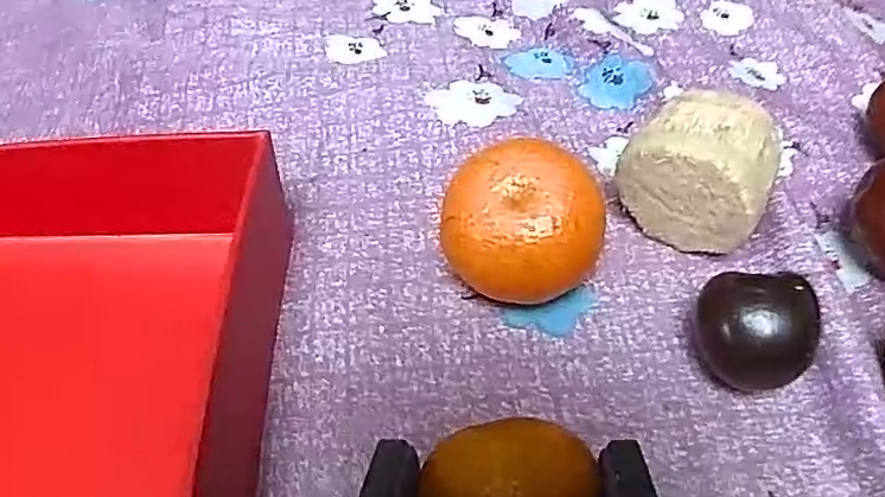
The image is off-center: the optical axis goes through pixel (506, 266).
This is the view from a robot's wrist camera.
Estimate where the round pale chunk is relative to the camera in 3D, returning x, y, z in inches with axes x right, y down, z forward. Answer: (1.7, -0.9, 6.2)
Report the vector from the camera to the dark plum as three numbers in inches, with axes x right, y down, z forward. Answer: (2.0, 0.5, 5.6)
